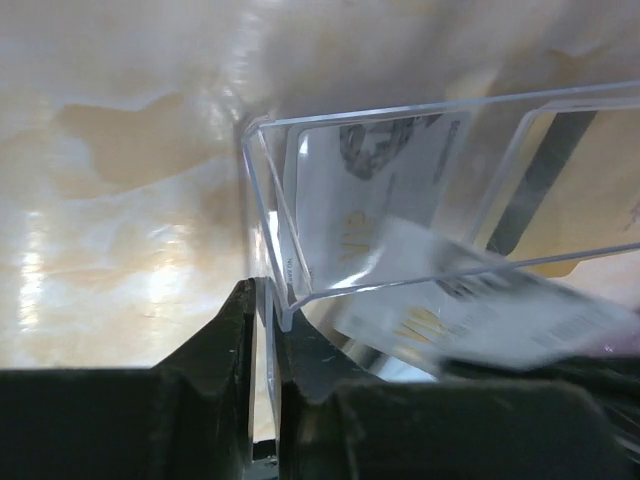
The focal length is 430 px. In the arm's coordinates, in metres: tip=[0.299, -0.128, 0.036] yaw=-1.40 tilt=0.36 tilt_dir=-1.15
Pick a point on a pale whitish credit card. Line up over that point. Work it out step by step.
Pale whitish credit card: at (501, 319)
Spot straight below the gripper: (242, 249)
Error right in the image: about 0.063 m
Error up in the image: about 0.008 m, after correcting for the viewing angle (in raw pixels, the point is below the landing spot)
Image right, in the arm's axes = (cos(yaw), sin(yaw)) = (cos(-1.40), sin(-1.40)) = (0.170, -0.985)
Image up, in the arm's axes = (-sin(yaw), cos(yaw)) = (0.985, 0.170)
Move = error right * image right + error up * image up = 0.063 * (0.170, -0.985) + 0.008 * (0.985, 0.170) = (0.019, -0.061) m
New position = tip + move = (0.299, -0.128) + (0.019, -0.061) = (0.318, -0.189) m
Length of the move = sqrt(0.019^2 + (-0.061)^2) = 0.064 m
Lined up already (within 0.02 m)? 0.064 >= 0.02, so no
